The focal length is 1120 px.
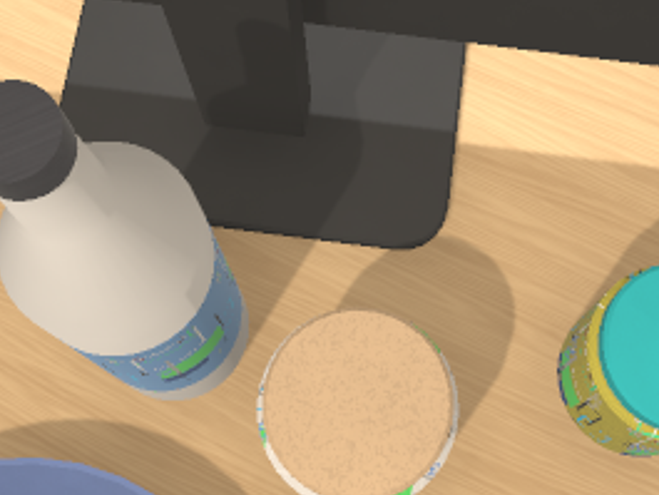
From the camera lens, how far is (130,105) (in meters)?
0.619

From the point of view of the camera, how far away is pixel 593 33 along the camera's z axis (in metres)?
0.499

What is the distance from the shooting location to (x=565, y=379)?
22.02 inches

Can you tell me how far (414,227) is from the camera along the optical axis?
1.963 ft

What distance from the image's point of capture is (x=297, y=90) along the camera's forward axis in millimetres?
547

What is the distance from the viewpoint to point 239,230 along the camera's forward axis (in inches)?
23.95

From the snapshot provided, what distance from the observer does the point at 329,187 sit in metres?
0.605
